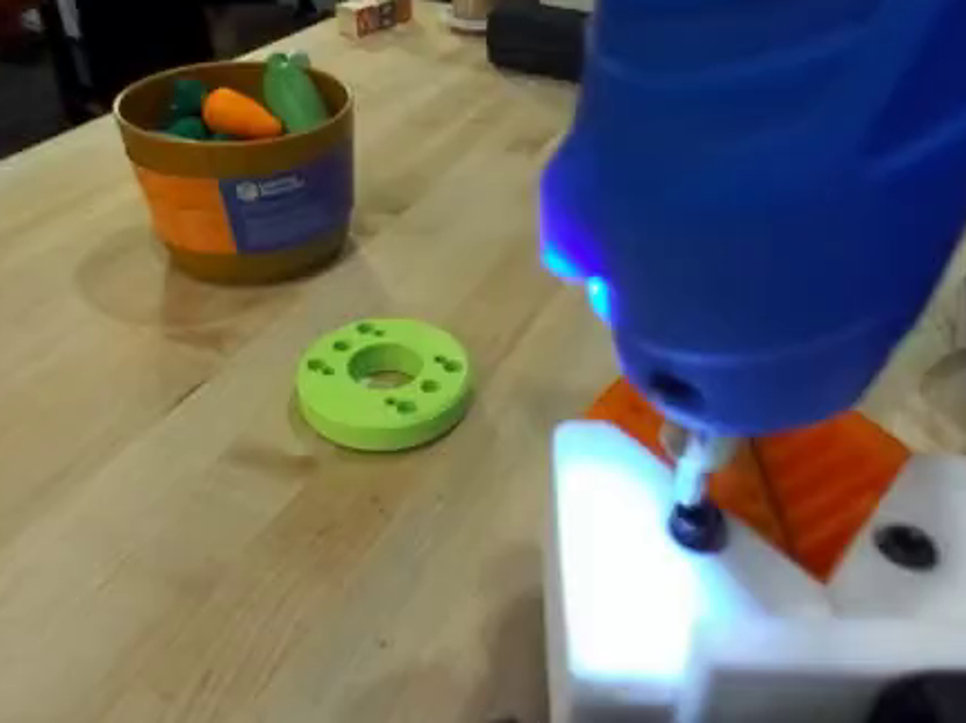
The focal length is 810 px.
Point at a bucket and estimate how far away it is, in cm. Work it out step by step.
Pixel: (246, 197)
Opposite edges: (137, 172), (351, 172)
Size in pixels = 351 - 137 = 214 px
Physical size ≈ 12.0 cm
Depth = focal length · physical size / size in pixels = 810 · 12.0 / 214 = 45.4 cm
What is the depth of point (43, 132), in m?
2.729
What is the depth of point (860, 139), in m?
0.072
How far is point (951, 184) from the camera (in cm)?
7.7
